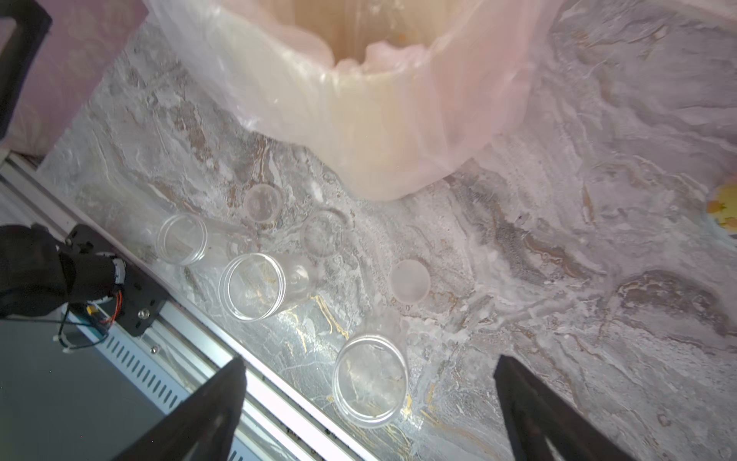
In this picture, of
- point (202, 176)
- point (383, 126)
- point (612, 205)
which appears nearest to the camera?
point (383, 126)

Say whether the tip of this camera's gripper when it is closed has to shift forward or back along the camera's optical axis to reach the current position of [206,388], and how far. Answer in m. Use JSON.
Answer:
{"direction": "back", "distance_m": 0.017}

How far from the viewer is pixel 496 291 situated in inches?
13.29

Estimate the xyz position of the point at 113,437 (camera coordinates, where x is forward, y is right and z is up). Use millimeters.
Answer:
(360, -356, -275)

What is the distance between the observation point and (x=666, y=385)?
301mm

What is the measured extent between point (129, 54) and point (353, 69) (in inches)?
23.75

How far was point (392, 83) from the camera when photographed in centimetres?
10.7

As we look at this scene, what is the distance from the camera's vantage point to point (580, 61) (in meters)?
0.373

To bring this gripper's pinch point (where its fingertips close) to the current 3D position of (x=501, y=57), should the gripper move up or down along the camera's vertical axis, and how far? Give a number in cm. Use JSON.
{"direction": "up", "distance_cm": 12.9}

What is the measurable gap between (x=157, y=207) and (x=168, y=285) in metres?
0.118

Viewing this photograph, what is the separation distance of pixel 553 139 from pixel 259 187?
1.413 feet

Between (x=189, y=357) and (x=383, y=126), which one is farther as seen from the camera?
(x=189, y=357)

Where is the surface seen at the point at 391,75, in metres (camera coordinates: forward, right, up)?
(0.105, 0.009, 0.057)

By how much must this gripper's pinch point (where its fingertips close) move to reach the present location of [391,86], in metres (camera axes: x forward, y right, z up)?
(0.013, 0.009, 0.105)

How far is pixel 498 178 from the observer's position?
360 millimetres

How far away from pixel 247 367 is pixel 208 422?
331 millimetres

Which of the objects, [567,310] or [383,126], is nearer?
[383,126]

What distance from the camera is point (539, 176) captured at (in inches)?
13.95

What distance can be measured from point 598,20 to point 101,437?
0.907 metres

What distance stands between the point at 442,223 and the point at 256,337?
0.300 m

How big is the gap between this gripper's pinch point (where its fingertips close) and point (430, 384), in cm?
28.2

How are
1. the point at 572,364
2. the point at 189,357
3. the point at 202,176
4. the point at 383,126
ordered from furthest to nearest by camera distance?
the point at 202,176 > the point at 189,357 > the point at 572,364 > the point at 383,126

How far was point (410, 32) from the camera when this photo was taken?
0.322 m

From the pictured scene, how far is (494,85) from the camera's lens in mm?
137

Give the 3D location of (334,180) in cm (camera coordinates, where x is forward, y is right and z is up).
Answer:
(38.6, -5.1, 6.4)

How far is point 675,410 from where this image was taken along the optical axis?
29.7cm

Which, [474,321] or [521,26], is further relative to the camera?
[474,321]
